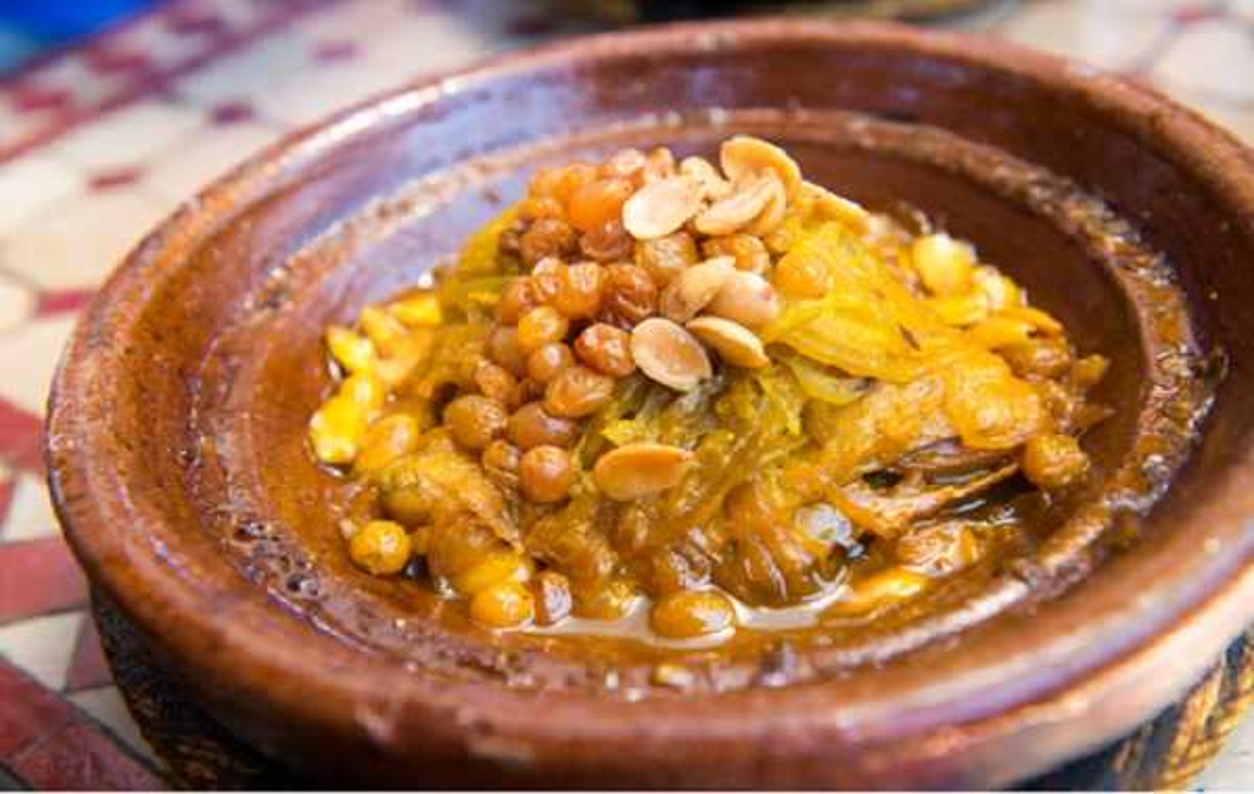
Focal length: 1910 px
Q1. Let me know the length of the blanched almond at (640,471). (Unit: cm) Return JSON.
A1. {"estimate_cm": 2.1}

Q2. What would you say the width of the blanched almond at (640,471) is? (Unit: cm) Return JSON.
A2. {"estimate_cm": 1.1}

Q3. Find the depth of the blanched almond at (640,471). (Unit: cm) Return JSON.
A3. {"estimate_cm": 40.0}

